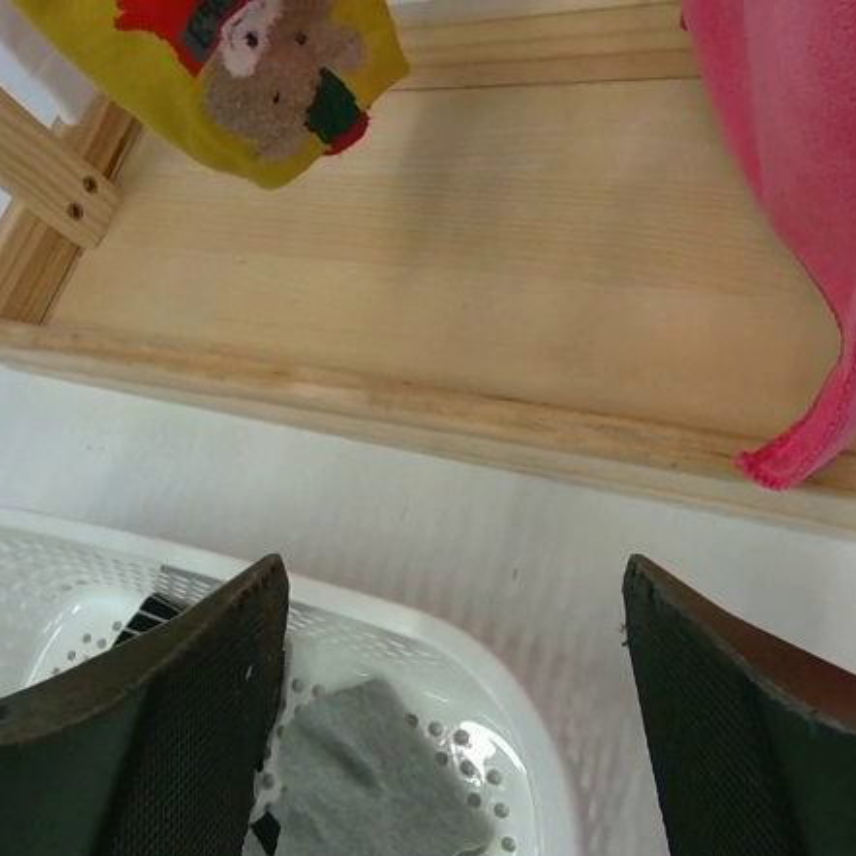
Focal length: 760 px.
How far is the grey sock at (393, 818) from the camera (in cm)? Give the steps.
True size ≈ 8.7 cm
Endpoints: (284, 797), (489, 838)
Size in pixels = √((489 − 284)² + (838 − 797)²) = 209 px
Depth = focal length × true size / size in pixels = 760 × 8.7 / 209 = 31.6 cm
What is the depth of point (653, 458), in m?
0.27
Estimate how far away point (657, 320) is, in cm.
34.0
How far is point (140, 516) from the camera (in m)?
0.42
